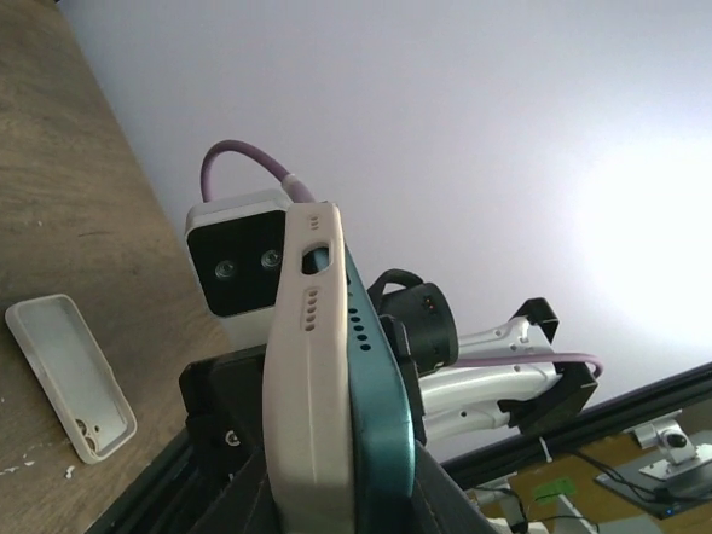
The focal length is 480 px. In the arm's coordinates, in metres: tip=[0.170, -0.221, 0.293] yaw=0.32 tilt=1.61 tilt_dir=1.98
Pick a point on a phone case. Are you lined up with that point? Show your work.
Phone case: at (47, 325)
Spot straight below the gripper: left of the picture
Error right in the picture ≈ -0.028 m, ignoring height (the point only appears right of the landing spot because of the viewpoint)
Error up in the picture ≈ 0.302 m
Picture right, in the arm's axes = (cos(yaw), sin(yaw)) = (cos(0.32), sin(0.32)) = (0.949, 0.315)
Picture up, in the arm's axes = (-sin(yaw), cos(yaw)) = (-0.315, 0.949)
Move = error right × picture right + error up × picture up = -0.028 × (0.949, 0.315) + 0.302 × (-0.315, 0.949) = (-0.122, 0.278) m
Target = tip + move = (0.170, -0.221) + (-0.122, 0.278) = (0.048, 0.057) m
Length of the move = √((-0.122)² + 0.278²) = 0.304 m
Lined up (within 0.02 m)? 0.304 ≥ 0.02, so no
